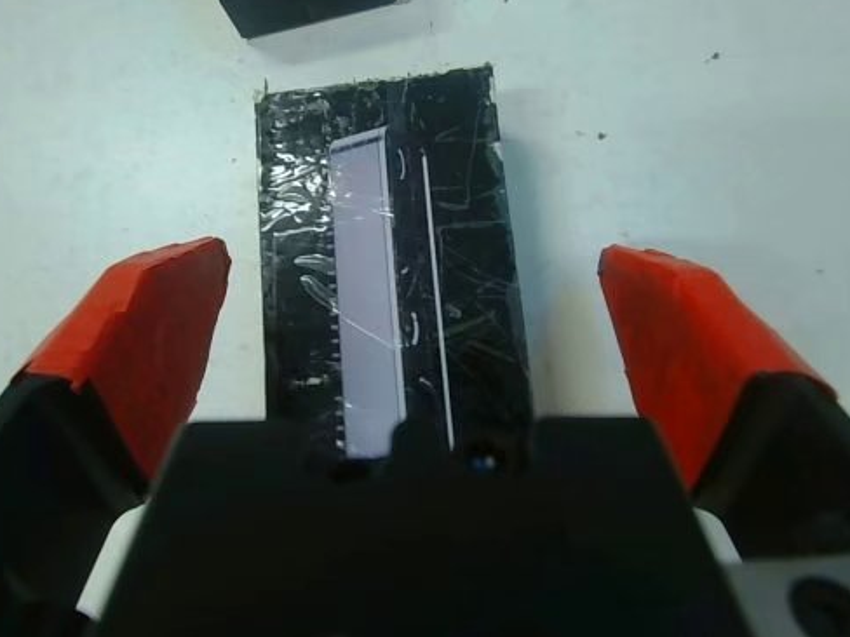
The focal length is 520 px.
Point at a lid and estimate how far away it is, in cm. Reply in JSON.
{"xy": [391, 267], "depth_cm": 10.8}
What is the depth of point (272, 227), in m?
0.114
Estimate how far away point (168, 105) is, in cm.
15.0
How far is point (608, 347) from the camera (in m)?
0.129
